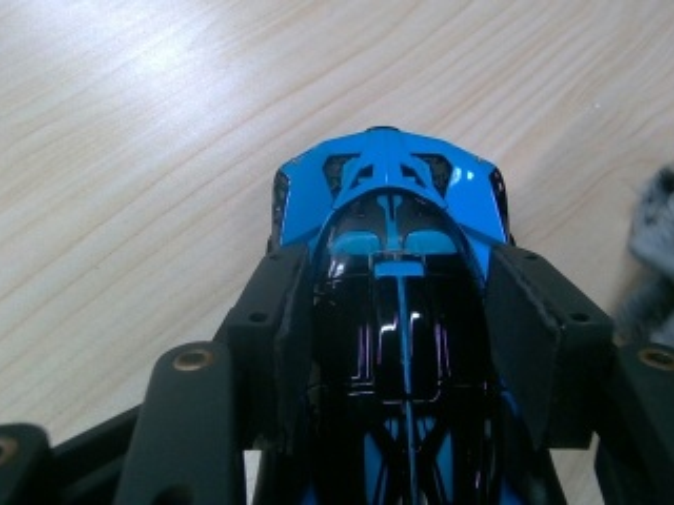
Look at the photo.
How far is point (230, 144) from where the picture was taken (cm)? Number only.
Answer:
17.0
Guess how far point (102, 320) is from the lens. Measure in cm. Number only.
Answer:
14.0
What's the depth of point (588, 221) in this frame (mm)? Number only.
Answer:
150
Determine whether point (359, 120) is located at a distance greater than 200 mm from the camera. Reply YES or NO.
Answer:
NO
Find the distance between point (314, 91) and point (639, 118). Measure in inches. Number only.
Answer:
5.0
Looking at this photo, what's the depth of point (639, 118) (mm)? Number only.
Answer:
171
